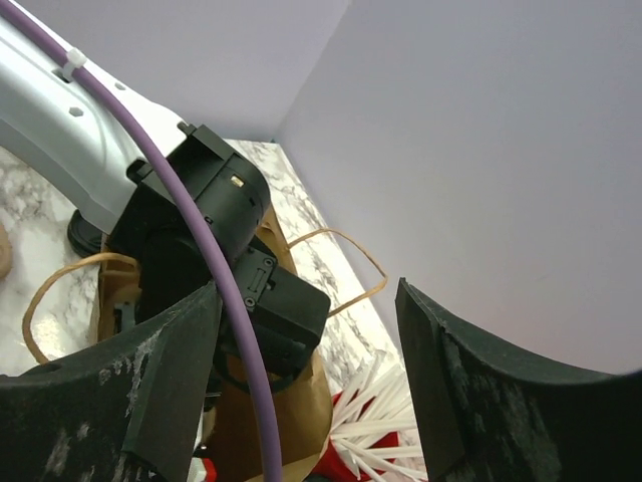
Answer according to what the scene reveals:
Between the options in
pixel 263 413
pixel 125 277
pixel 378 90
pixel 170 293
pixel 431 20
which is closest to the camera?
pixel 263 413

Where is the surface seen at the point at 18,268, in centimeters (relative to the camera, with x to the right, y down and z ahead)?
(-40.8, 3.4, 52.0)

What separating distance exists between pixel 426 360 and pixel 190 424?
2.77 inches

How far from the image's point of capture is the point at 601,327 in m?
0.560

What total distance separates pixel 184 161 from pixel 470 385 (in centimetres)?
18.8

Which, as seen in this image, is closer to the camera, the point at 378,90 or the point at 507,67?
the point at 507,67

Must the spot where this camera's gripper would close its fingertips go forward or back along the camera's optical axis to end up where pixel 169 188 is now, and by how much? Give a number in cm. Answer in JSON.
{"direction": "forward", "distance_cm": 3.2}

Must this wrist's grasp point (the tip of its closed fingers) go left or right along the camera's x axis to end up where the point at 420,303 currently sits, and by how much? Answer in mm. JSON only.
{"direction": "right", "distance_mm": 36}

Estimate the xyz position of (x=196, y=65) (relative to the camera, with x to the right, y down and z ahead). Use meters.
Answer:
(-0.252, -0.351, 0.774)

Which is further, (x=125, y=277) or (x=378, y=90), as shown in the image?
(x=378, y=90)

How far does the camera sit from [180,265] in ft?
0.675

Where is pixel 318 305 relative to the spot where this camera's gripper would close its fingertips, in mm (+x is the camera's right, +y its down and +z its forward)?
(3, 23, 120)

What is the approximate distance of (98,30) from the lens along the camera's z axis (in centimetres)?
63.6

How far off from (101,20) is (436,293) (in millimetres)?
741

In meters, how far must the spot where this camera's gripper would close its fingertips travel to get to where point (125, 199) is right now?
0.110

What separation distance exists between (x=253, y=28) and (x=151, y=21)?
191 millimetres

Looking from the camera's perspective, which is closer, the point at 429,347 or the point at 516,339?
the point at 429,347

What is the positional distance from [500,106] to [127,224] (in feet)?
2.026

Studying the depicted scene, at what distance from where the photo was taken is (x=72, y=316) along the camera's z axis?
1.713ft

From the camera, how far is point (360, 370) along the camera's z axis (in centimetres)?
48.4

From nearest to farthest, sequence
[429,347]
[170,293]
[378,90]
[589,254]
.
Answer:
[429,347] < [170,293] < [589,254] < [378,90]

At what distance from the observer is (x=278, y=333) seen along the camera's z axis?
25.9 cm

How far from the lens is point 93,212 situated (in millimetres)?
205

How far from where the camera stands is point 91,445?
6.7 cm

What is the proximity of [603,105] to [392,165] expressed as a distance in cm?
35.8

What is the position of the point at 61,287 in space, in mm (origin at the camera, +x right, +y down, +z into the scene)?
(-360, 61, 536)

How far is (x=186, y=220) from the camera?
0.180m
